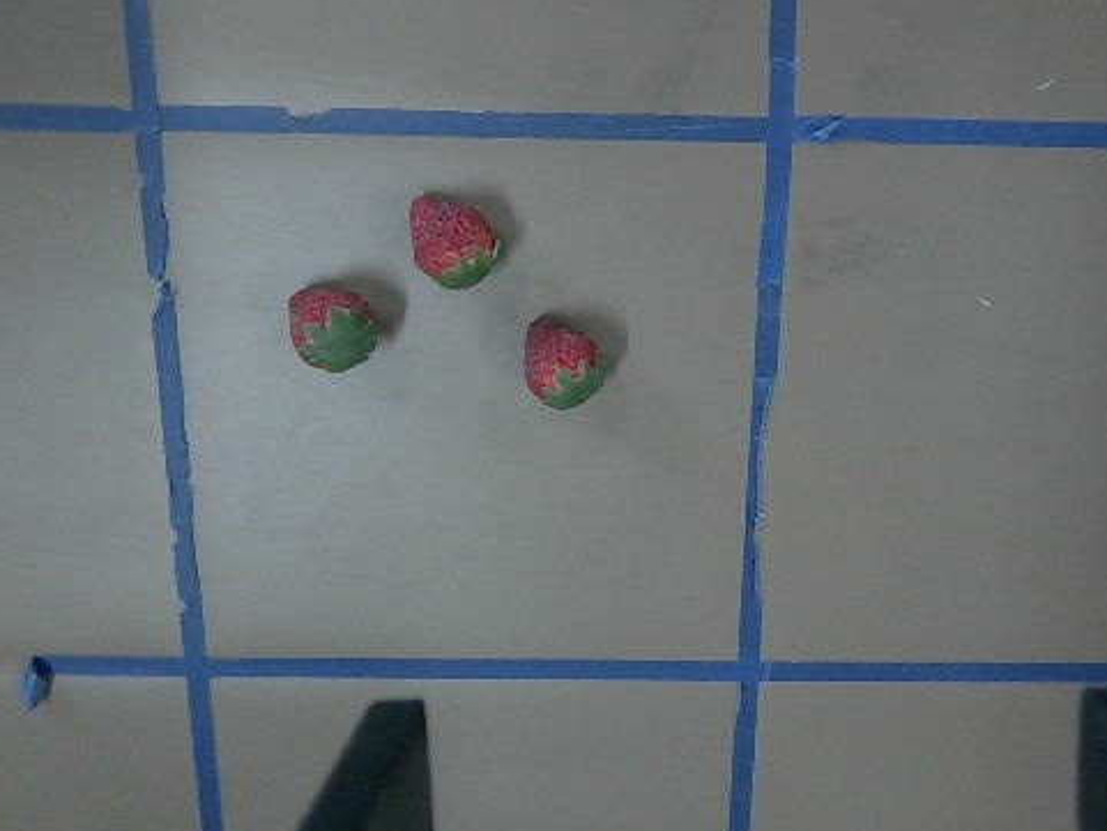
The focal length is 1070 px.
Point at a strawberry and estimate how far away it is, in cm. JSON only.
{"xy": [332, 321], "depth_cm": 40.0}
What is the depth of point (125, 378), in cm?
43.2
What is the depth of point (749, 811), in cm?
49.2
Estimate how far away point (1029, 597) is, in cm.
46.8
